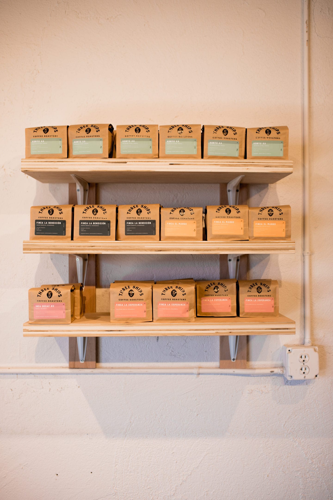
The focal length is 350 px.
What's the depth of the kraft paper coffee bag at (91, 141) in this frame? 948 millimetres
between the green label at (223, 148) and the white metal junction box at (300, 362) which is further from camera The white metal junction box
Camera distance of the vertical wood support at (86, 291)? 1102 millimetres
Give me the depth of the wooden shelf at (156, 170). 933 millimetres
Is the gap between the camera and the coffee bag with pink label at (52, 304) smaller than 390 millimetres? Yes or no? No
Looking at this photo, what's the depth of the surface at (220, 411)? 1130 millimetres
How far is it from the coffee bag with pink label at (52, 304) over to the white metal junction box at (300, 362)? 792 millimetres
